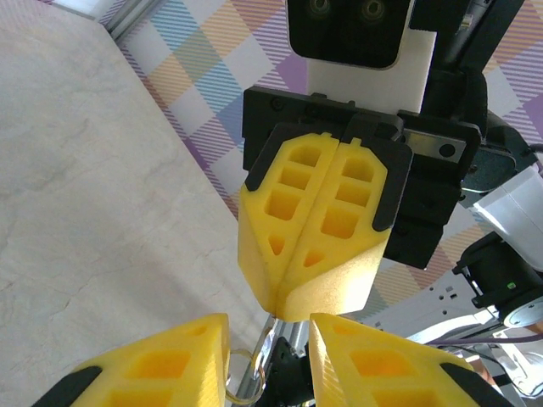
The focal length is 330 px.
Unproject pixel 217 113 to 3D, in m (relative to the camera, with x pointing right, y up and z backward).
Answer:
(-0.116, 0.217, -0.789)

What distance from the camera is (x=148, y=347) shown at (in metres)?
0.072

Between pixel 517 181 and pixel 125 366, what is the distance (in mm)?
291

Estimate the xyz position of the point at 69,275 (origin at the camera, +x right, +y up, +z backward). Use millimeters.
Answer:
(-213, -76, -355)

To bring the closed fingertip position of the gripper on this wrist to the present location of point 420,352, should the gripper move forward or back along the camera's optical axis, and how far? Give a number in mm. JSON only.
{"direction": "back", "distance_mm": 25}

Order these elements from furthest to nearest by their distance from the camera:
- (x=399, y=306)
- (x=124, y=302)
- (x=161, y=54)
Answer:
(x=161, y=54) > (x=399, y=306) > (x=124, y=302)

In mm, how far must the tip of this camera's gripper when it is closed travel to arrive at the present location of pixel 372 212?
47

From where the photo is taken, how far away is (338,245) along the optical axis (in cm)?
9.7

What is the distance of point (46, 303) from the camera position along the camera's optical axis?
0.320 meters

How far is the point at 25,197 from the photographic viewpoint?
36.0cm

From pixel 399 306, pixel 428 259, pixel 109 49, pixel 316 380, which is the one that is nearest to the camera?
pixel 316 380

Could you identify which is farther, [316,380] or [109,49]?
[109,49]

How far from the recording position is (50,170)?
1.337ft

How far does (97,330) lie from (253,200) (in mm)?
326

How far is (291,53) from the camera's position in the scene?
28.36 inches

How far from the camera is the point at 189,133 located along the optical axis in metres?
0.816

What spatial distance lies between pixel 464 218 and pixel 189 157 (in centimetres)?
61.3

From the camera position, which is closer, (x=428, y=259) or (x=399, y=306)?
(x=428, y=259)

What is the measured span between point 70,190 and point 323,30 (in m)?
0.403

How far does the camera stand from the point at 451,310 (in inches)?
16.13

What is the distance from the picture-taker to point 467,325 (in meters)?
0.406

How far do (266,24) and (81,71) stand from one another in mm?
386

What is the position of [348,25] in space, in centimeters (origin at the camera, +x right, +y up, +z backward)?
(2.9, 6.3, -11.6)

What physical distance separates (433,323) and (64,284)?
43.4cm

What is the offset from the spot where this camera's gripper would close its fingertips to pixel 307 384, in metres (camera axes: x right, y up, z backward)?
(0.061, -0.239, -0.411)

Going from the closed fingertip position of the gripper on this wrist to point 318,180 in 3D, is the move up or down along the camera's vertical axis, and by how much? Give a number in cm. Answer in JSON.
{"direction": "up", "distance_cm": 4.3}
